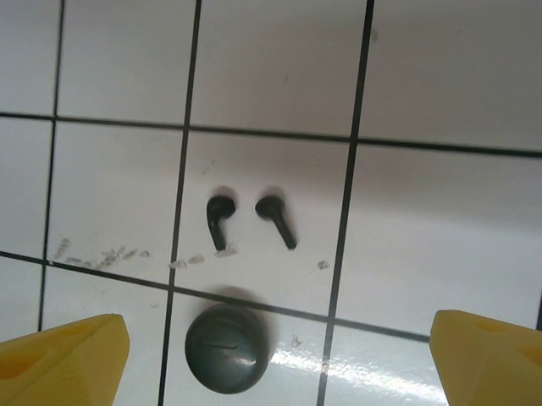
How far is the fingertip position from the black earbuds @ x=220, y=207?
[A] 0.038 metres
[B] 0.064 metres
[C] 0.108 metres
C
